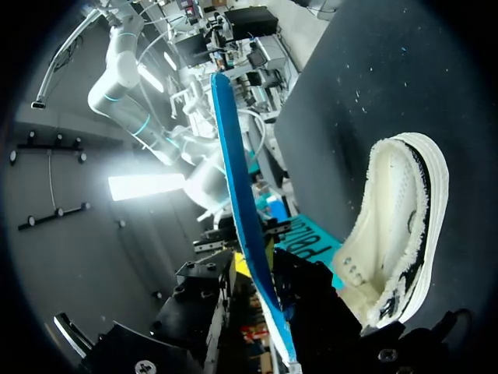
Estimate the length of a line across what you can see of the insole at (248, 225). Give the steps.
True size ≈ 1.3 cm
Opposite edges: (236, 229), (259, 223)
Size in pixels = √((259 − 236)² + (229 − 223)²) = 24 px
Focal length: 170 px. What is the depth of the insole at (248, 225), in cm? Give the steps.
Depth = focal length × true size / size in pixels = 170 × 1.3 / 24 = 9.2 cm
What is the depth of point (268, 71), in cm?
176.3
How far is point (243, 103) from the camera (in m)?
3.605
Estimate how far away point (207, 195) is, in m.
0.361
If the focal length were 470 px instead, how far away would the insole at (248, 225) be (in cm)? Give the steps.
Depth = focal length × true size / size in pixels = 470 × 1.3 / 24 = 25.5 cm
